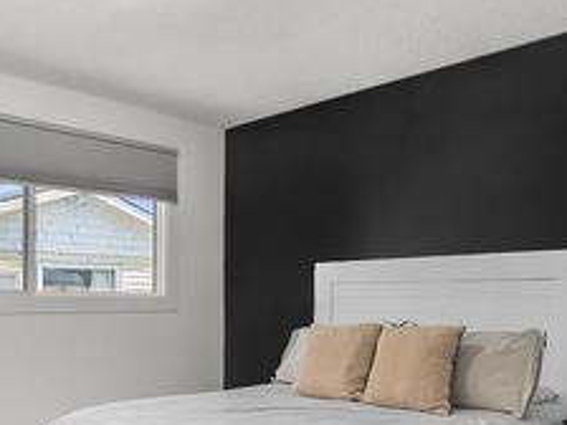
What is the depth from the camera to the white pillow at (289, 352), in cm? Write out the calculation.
Edge pixels: (304, 326), (282, 383)
Actual size parallel to the image plane ≈ 35.4 cm
Size in pixels = √((304 − 282)² + (383 − 326)²) = 61 px
Focal length ≈ 660 px
Distance from the camera = focal length × actual size ÷ size in pixels = 660 × 35.4 ÷ 61 = 383.0 cm
